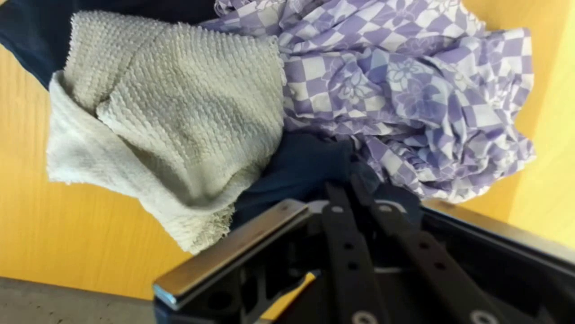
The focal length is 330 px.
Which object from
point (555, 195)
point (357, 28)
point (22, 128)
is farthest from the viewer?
point (555, 195)

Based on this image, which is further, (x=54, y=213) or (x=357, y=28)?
(x=54, y=213)

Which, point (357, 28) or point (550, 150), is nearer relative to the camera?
point (357, 28)

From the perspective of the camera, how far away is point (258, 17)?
0.740ft

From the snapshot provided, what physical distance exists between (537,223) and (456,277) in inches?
17.42

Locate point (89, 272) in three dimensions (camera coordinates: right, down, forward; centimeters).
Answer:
(-23.1, 12.6, 38.3)

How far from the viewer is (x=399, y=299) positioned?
85mm

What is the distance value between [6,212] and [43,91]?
0.481ft

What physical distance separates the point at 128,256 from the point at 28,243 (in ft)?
0.332

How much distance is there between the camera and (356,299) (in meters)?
0.076

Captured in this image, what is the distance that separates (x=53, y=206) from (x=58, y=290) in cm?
12.1

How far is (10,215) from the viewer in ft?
1.099

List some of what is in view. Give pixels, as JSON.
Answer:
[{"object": "purple-and-white garment", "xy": [408, 94]}]

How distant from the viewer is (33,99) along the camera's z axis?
279 millimetres

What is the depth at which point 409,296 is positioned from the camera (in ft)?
0.282

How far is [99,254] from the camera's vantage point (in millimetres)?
371

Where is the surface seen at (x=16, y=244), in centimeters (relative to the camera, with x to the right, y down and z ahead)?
(-29.1, 8.6, 35.3)

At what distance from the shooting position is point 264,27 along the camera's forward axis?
0.747 ft
